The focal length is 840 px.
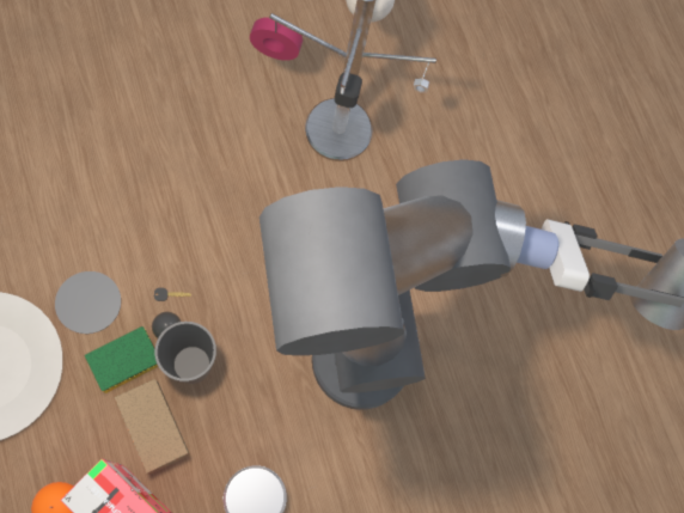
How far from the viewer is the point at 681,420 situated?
1.257 m

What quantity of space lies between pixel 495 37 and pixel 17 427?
37.76 inches

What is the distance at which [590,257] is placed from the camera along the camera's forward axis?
1317mm

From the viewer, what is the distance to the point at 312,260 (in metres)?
0.677

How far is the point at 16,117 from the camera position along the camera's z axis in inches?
50.90

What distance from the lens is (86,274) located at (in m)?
1.231

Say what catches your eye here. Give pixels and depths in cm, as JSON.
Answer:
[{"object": "can", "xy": [255, 498], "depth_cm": 113.5}, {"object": "box", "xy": [152, 426], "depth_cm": 114.2}]

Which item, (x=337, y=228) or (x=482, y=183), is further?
(x=482, y=183)

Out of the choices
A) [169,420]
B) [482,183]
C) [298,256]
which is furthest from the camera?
[169,420]

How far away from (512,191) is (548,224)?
351 millimetres

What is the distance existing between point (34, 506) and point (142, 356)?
0.771ft

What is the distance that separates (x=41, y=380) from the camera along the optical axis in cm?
117.5

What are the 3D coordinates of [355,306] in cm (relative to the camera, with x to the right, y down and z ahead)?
(1.1, 4.0, 66.6)

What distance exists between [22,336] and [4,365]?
0.150ft

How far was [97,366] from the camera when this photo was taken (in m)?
1.170

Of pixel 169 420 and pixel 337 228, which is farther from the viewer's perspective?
pixel 169 420

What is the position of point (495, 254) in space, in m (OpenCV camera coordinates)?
(0.164, -0.003, 0.893)

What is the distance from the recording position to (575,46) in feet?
4.674
